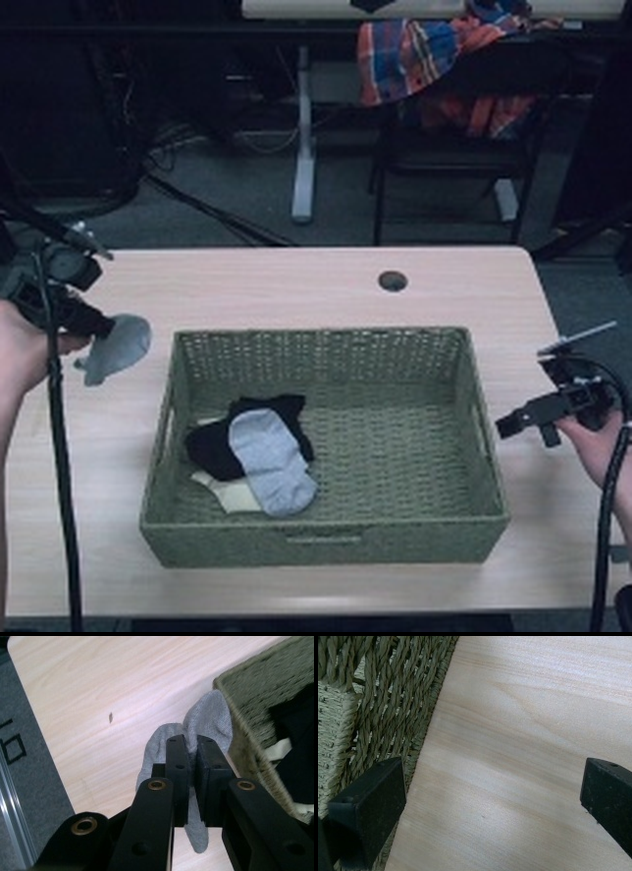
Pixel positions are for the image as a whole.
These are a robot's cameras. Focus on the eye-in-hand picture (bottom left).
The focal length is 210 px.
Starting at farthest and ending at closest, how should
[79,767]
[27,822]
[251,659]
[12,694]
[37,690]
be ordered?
[12,694]
[27,822]
[37,690]
[79,767]
[251,659]

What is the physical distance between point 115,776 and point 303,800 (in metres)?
0.249

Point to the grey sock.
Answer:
(212,719)

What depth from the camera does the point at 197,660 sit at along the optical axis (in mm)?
316

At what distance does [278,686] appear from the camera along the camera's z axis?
283 millimetres

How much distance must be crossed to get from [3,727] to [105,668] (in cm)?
106.5

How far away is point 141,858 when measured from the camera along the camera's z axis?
48 millimetres

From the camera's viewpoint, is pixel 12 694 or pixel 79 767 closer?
pixel 79 767

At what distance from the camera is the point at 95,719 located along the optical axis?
339mm

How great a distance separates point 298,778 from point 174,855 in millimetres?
190

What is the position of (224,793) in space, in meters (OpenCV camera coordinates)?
(0.027, 0.016, 0.083)

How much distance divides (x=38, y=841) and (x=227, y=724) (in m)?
1.168

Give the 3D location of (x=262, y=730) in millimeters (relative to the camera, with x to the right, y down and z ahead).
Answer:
(144, -32, 280)

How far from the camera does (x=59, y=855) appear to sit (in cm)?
5.3

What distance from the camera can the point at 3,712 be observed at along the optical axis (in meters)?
1.159

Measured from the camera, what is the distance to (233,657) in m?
0.306

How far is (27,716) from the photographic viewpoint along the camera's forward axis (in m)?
1.127

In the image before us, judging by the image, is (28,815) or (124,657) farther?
(28,815)
